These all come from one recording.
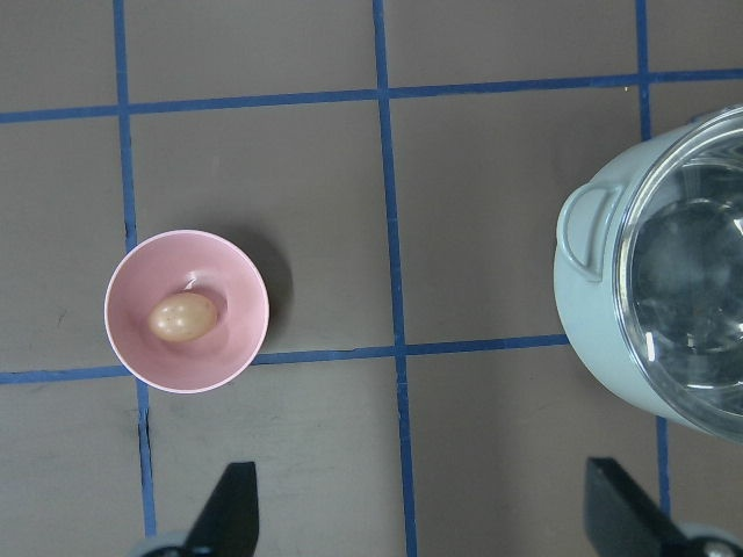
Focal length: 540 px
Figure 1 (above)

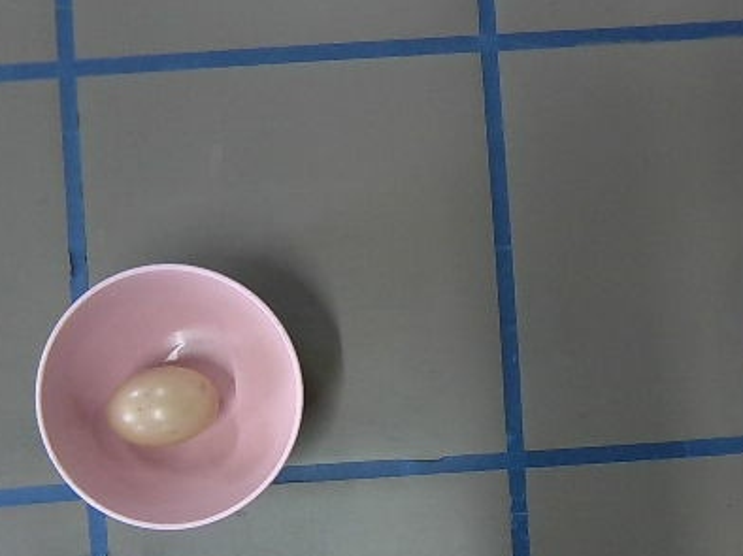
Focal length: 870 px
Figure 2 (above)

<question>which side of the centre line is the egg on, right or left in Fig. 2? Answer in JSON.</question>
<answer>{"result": "left"}</answer>
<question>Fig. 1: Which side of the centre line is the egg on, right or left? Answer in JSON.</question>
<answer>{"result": "left"}</answer>
